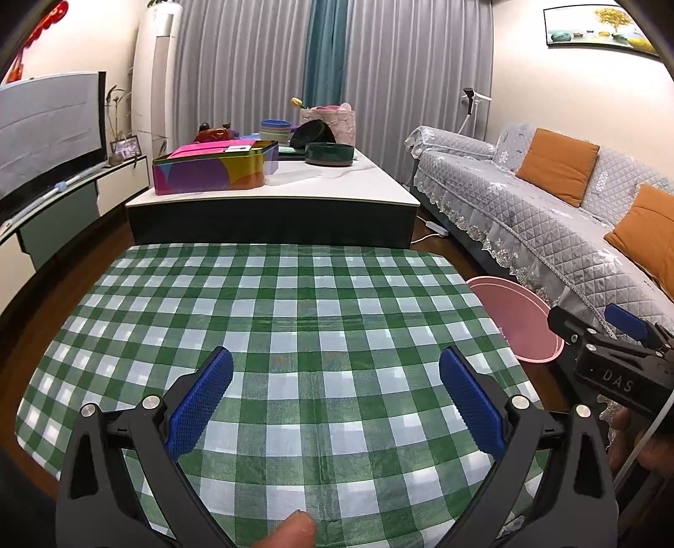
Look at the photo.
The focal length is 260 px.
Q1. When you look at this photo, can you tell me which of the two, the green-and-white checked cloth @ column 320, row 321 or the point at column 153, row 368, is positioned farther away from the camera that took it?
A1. The green-and-white checked cloth @ column 320, row 321.

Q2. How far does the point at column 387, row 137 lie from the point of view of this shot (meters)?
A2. About 2.051 metres.

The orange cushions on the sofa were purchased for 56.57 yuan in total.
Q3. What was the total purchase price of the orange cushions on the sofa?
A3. The orange cushions were purchased for a total of 56.57 yuan.

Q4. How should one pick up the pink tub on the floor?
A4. It should be grasped firmly by its rim and lifted upright.

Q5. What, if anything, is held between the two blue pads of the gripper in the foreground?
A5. Nothing; the gripper is open.

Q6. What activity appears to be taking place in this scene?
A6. Setting up or operating hand-held grippers.

